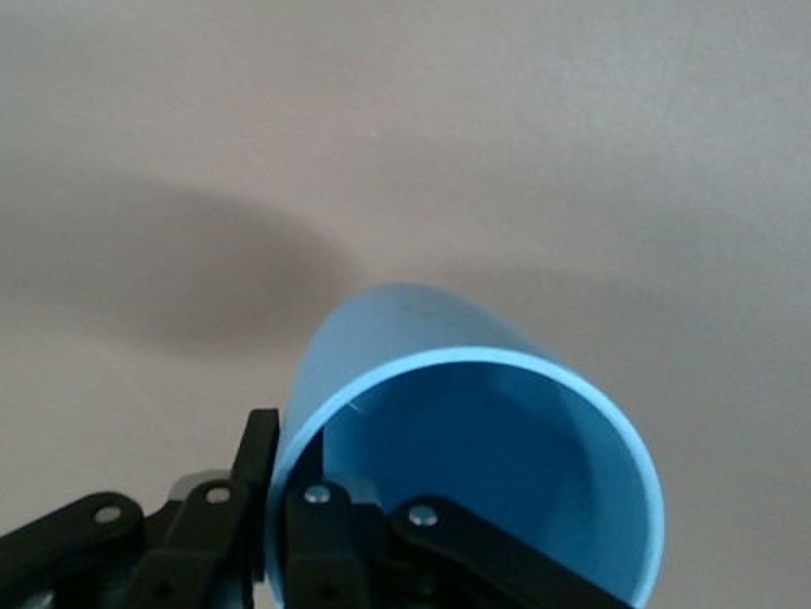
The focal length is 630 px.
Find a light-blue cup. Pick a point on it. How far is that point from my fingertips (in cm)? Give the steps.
Where the fingertips would meet: at (283, 473), depth ≈ 16.4 cm
Light-blue cup: at (433, 399), depth ≈ 23.2 cm
Forward = object depth − fingertip depth = 23.2 − 16.4 = 6.8 cm
Right of the fingertips ≈ 5.1 cm
Down from the fingertips ≈ -0.2 cm
Straight-line distance = √(forward² + right² + down²) = √(6.8² + 5.1² + (-0.2)²) = 8.5 cm
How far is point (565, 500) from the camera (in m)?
0.154
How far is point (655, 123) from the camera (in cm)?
26.7
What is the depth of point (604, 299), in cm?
28.6
